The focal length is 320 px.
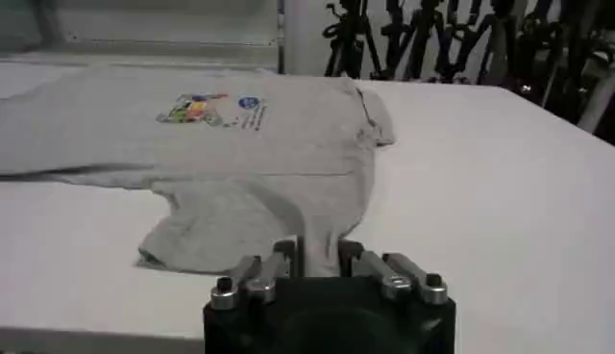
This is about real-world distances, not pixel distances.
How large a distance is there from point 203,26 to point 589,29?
1.30m

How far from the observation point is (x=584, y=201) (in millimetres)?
261

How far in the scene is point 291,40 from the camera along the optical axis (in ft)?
4.74

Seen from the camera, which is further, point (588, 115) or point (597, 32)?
point (588, 115)

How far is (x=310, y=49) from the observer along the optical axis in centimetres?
149.5

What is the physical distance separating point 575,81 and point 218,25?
129.0 centimetres

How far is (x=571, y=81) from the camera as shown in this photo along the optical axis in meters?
1.15

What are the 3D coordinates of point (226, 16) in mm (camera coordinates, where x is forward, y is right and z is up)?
(1154, -311, 606)

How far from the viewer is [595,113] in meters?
1.20

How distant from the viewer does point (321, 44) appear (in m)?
1.47

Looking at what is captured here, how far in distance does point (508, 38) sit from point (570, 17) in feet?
0.73

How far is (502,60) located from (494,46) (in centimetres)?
5.4

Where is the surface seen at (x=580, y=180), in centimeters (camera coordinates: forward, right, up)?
(28.7, 24.6, 0.3)

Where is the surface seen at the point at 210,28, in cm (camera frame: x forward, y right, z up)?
(106.7, -33.9, 52.1)

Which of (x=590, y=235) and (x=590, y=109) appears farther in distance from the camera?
(x=590, y=109)

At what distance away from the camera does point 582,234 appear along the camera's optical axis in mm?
229

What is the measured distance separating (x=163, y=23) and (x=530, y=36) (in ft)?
4.17

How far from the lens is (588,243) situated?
0.22 metres

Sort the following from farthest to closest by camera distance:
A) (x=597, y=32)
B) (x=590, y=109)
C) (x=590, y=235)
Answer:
(x=590, y=109)
(x=597, y=32)
(x=590, y=235)

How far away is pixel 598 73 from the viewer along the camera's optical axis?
1.12m

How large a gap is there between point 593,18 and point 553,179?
3.825 ft

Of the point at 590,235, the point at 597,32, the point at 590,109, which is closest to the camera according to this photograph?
the point at 590,235
